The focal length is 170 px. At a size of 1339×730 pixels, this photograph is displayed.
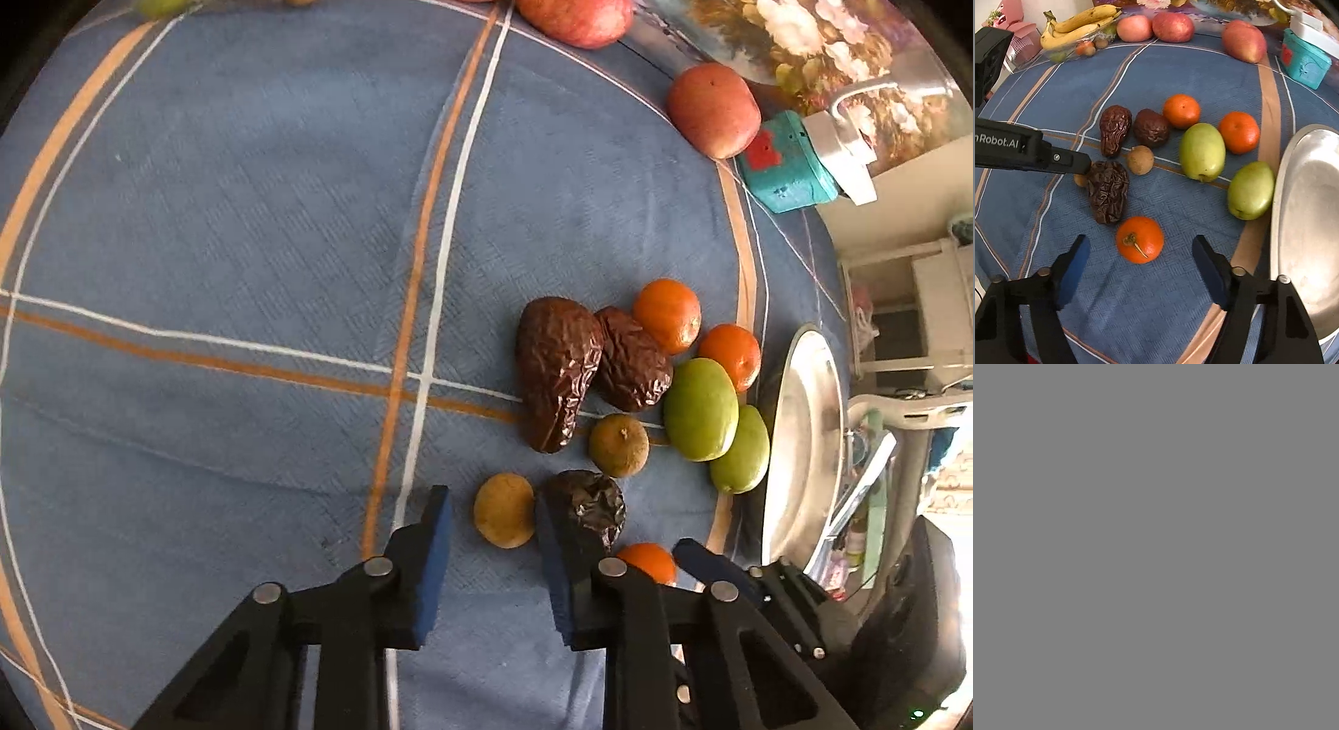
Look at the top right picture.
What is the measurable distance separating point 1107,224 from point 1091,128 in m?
0.12

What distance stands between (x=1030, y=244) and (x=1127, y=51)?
1.100 feet

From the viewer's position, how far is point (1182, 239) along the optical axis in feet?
0.44

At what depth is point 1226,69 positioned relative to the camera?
19.0 cm

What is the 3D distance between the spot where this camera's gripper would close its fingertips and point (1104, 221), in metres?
0.03

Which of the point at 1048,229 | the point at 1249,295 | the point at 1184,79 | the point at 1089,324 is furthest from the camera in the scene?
the point at 1184,79

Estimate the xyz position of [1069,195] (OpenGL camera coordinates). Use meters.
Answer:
(-0.091, -0.013, -0.162)

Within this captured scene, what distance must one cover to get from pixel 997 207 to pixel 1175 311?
0.907 feet

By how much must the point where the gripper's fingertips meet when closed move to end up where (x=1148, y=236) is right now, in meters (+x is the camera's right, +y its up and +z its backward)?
(0.006, 0.007, 0.013)

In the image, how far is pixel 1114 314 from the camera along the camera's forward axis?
0.12 m

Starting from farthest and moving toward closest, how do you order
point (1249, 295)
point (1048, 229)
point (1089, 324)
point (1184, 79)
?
1. point (1184, 79)
2. point (1048, 229)
3. point (1089, 324)
4. point (1249, 295)

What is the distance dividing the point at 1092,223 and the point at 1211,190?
0.367ft

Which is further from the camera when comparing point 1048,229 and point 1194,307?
point 1048,229

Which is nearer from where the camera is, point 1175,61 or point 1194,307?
point 1194,307

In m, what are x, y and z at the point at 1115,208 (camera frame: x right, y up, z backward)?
(-0.033, -0.021, -0.135)

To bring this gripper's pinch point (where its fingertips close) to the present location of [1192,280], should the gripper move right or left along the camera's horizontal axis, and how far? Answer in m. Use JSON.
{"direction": "right", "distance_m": 0.042}

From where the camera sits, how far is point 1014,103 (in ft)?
0.88

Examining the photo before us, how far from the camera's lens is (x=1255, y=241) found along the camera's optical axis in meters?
0.12

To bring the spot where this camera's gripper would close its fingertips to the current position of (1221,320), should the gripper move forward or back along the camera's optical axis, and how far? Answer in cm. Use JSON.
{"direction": "back", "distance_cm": 2.3}

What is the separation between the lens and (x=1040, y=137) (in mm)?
72

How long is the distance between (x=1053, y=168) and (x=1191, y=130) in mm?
111

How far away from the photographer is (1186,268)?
4.94 inches

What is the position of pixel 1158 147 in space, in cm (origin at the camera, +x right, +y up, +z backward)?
(0.1, 3.3, -16.5)

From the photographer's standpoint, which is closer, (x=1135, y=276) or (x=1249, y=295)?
(x=1249, y=295)

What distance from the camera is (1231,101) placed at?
0.17 meters

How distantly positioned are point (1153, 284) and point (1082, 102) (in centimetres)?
23.9

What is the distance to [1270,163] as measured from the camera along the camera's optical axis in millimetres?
143
